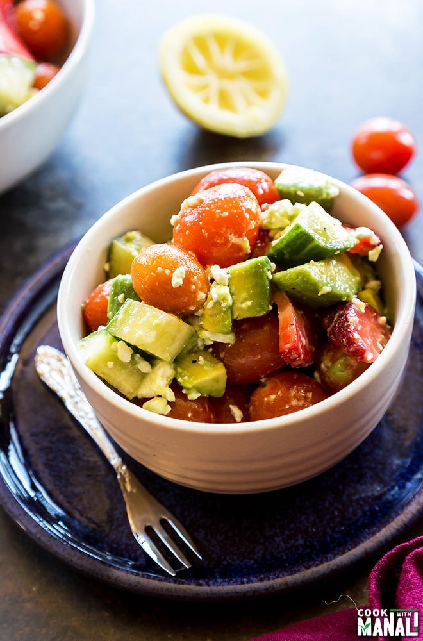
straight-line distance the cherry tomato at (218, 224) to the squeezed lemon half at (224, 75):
189mm
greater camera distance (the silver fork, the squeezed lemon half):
the squeezed lemon half
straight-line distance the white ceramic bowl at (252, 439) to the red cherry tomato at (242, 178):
99mm
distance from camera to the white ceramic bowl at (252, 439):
322mm
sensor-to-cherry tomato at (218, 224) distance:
346mm
